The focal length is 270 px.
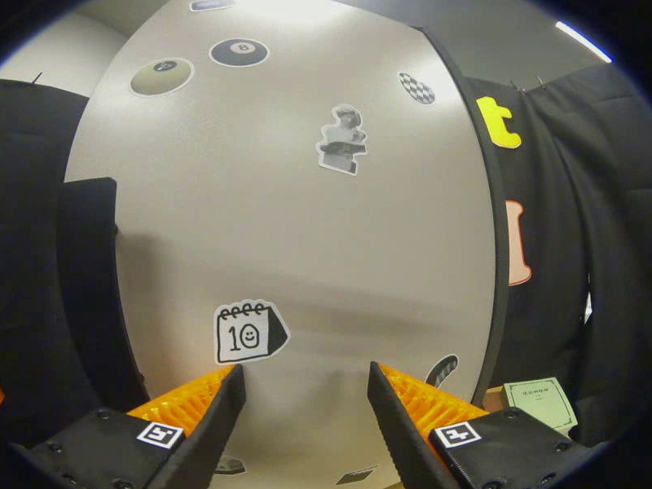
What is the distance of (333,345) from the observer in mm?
156

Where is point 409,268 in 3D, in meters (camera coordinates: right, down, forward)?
(0.058, 0.018, 0.173)

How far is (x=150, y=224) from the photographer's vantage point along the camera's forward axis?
0.125 m

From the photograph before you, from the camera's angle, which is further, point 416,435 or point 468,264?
point 468,264

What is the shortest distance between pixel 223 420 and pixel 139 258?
0.361ft

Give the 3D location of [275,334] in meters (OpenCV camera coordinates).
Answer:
(-0.030, 0.061, 0.145)

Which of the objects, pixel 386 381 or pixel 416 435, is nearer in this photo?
pixel 416 435

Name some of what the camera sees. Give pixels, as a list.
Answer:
- green card (538, 401)

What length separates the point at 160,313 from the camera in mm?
123

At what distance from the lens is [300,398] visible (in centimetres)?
14.7

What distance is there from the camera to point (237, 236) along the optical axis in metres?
0.143

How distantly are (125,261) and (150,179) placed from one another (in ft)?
0.187

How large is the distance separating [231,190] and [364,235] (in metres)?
0.088

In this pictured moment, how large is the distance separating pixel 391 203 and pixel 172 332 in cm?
16.7

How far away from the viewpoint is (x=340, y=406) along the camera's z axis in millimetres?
156

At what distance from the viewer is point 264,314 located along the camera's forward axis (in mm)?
144

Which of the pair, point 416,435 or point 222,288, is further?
point 222,288

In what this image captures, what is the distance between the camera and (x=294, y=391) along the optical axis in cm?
14.7
